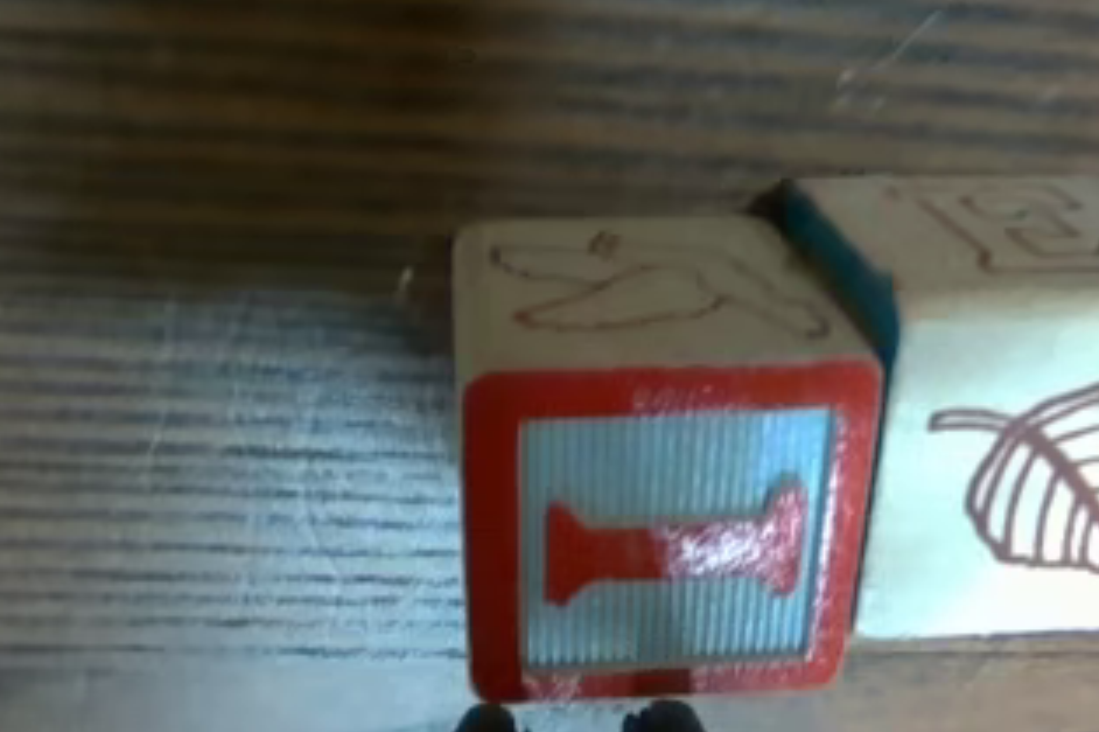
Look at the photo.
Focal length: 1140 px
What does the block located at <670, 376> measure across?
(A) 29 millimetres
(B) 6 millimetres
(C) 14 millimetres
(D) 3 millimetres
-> A
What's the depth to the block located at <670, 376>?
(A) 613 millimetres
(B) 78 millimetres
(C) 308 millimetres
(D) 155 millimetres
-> B
